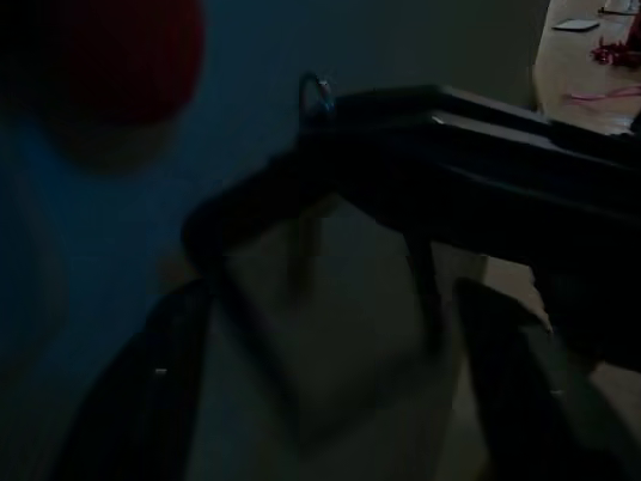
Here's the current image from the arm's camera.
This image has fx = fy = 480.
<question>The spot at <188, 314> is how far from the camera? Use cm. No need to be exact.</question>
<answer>9</answer>
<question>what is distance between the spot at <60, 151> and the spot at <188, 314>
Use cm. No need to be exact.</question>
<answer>4</answer>
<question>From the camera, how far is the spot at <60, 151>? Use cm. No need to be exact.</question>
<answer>9</answer>
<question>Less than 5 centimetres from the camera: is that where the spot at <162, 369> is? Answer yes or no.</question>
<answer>no</answer>
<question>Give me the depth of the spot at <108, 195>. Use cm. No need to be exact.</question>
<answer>10</answer>
